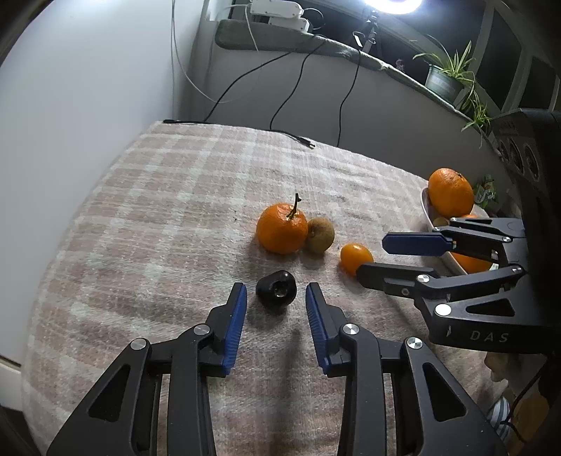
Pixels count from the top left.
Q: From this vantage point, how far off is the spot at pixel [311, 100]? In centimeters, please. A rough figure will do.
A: From where the picture was taken, the spot at pixel [311, 100] is about 48 centimeters away.
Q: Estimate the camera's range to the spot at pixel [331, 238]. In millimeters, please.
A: The spot at pixel [331, 238] has a depth from the camera of 165 millimeters.
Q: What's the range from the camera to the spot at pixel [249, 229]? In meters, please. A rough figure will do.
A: The estimated depth of the spot at pixel [249, 229] from the camera is 0.17 meters.
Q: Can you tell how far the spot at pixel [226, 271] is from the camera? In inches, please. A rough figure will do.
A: The spot at pixel [226, 271] sits 6 inches from the camera.
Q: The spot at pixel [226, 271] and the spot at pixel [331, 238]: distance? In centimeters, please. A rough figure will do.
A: The spot at pixel [226, 271] and the spot at pixel [331, 238] sit about 8 centimeters from each other.
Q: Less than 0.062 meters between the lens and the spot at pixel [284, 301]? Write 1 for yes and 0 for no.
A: 0
